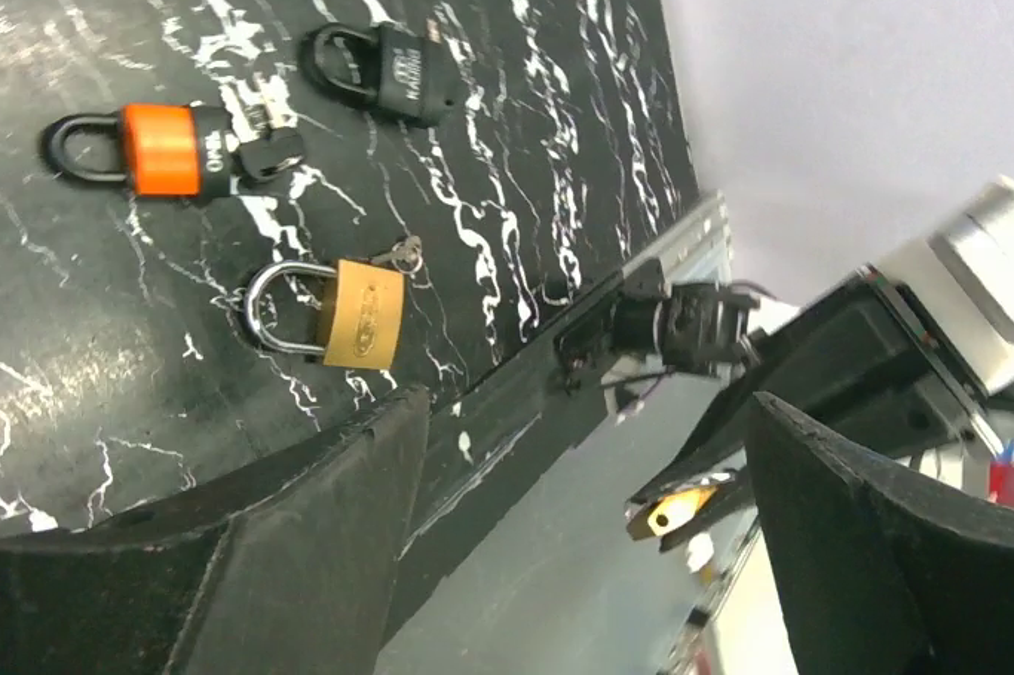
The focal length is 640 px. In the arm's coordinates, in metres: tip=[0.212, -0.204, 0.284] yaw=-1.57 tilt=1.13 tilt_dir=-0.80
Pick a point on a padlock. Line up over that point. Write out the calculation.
Padlock: pixel (361, 304)
Going straight down, the gripper lands at: (92, 296)
Error right in the image ≈ 0.135 m
Error up in the image ≈ -0.021 m
Image right, in the arm's axes = (cos(yaw), sin(yaw)) = (cos(-1.57), sin(-1.57)) = (0.001, -1.000)
Image up, in the arm's axes = (-sin(yaw), cos(yaw)) = (1.000, 0.001)
Move = error right × image right + error up × image up = 0.135 × (0.001, -1.000) + (-0.021) × (1.000, 0.001) = (-0.021, -0.135) m
New position = tip + move = (0.212, -0.204) + (-0.021, -0.135) = (0.191, -0.339) m
Distance to move = √((-0.021)² + (-0.135)²) = 0.137 m
Lined up before the move (within 0.02 m)? 0.137 ≥ 0.02, so no
